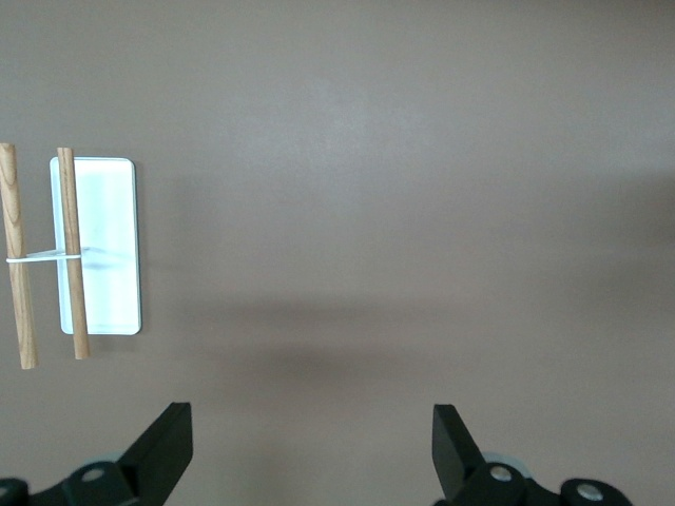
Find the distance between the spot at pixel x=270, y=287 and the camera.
56.2 centimeters
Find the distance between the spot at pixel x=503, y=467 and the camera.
10.6 centimeters
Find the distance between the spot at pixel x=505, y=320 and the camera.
57.4 centimeters
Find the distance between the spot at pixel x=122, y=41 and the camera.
51.5 centimeters
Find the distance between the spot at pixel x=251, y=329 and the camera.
57.0 centimeters
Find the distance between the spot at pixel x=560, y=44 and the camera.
52.5 centimeters
